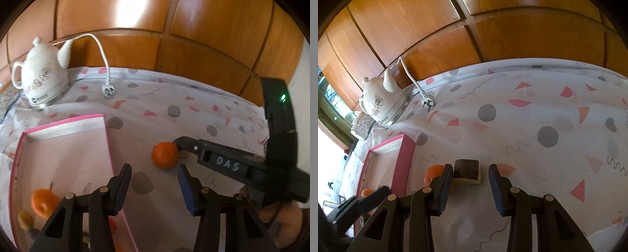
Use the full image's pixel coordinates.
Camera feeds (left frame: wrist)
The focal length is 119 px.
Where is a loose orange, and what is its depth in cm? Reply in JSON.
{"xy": [164, 155], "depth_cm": 15.6}
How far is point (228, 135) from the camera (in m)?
0.26
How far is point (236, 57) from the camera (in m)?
0.29
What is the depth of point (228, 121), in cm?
28.8
